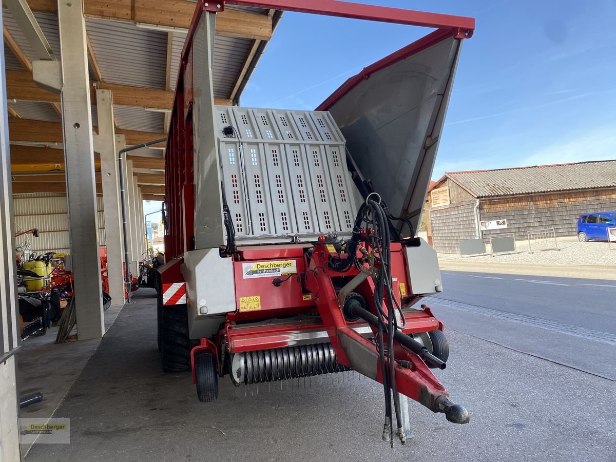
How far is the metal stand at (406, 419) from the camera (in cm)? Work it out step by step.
Edge pixels: (401, 393), (409, 439)
Real span ~ 27.3 cm
Apparent span = sqrt((409 - 401)**2 + (439 - 393)**2) = 47 px
Focal length ~ 440 px
Depth = focal length * real span / apparent span = 440 * 27.3 / 47 = 255.6 cm
